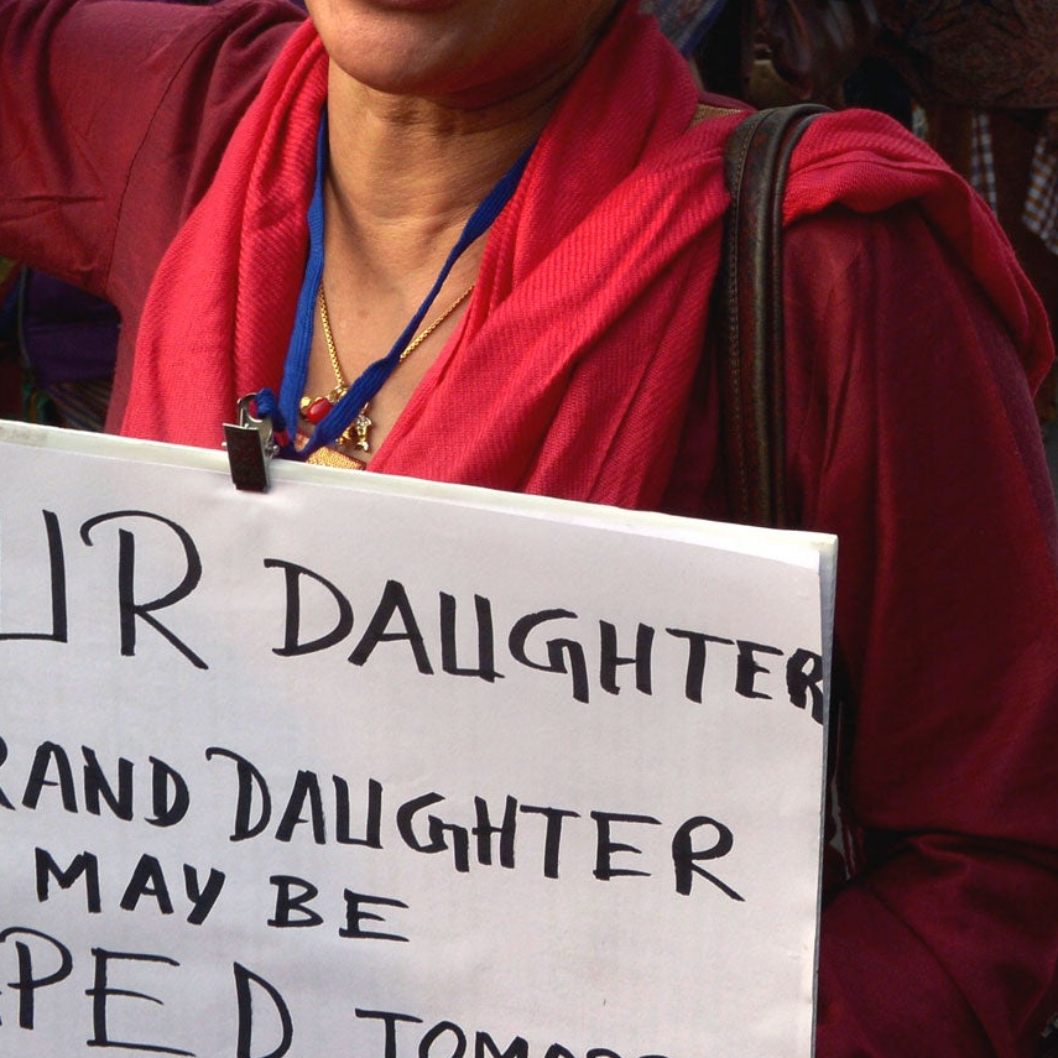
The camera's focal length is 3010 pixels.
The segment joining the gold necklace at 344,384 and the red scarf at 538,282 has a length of 0.101 m.
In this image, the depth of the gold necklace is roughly 1.060 m.
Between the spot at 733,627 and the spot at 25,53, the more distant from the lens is the spot at 25,53.
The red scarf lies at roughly 1.005 m from the camera.
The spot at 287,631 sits 0.966 m from the camera.
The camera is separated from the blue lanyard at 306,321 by 1.056 m.
